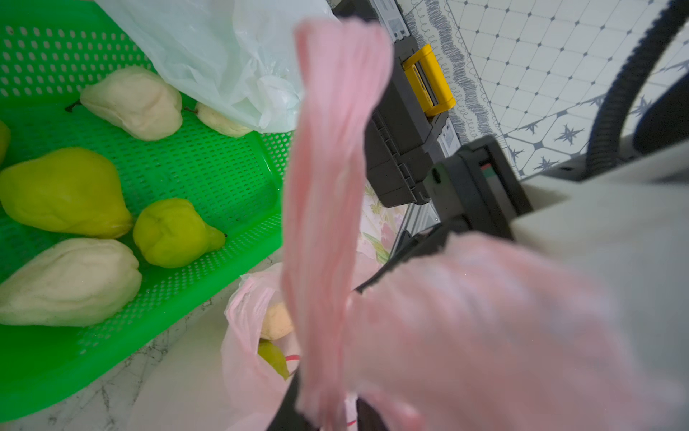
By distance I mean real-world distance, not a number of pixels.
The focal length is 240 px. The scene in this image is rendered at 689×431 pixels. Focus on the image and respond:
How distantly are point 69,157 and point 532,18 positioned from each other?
0.731 metres

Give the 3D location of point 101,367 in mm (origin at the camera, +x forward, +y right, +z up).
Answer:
(173, -170, -106)

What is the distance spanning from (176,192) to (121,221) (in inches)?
3.00

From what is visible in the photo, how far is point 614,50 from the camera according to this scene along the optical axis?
17.74 inches

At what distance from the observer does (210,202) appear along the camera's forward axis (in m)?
0.334

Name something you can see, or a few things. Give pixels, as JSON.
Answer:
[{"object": "cream pear", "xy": [275, 320]}]

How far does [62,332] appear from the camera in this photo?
0.658 ft

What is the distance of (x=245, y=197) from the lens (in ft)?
1.218

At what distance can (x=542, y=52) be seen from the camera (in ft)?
1.623

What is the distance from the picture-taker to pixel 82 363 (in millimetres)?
169

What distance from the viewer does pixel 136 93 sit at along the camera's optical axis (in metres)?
0.243

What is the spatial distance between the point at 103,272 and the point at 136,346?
65 millimetres

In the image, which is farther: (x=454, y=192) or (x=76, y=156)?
(x=76, y=156)

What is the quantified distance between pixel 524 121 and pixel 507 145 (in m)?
0.064

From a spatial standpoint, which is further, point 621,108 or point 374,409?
point 621,108

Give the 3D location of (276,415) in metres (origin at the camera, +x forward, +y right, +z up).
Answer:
(0.061, -0.016, -0.049)

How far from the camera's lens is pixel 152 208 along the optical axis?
25.0 centimetres

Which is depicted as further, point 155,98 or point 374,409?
point 155,98
